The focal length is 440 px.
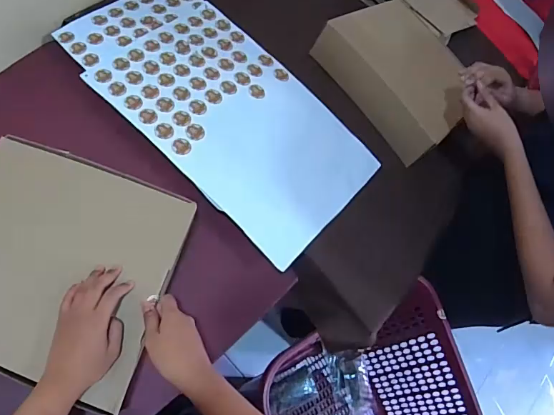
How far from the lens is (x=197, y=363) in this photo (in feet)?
1.513

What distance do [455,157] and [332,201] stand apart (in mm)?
318

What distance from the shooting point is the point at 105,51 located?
724mm

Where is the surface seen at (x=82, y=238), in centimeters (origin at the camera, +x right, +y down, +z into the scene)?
(-34.1, 5.2, 71.7)

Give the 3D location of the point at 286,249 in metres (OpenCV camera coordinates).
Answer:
(0.015, 0.066, 0.689)

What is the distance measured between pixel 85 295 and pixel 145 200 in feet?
1.129

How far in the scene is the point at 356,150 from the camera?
0.823 meters

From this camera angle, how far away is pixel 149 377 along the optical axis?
1.903ft

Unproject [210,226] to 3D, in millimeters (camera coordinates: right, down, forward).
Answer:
(-110, 31, 720)

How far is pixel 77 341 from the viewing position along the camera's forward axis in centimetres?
44.0

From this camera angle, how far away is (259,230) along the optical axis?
0.682 meters

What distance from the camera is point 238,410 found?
42.8 centimetres

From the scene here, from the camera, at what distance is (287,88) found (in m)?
0.828

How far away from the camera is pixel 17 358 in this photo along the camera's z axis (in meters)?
0.449
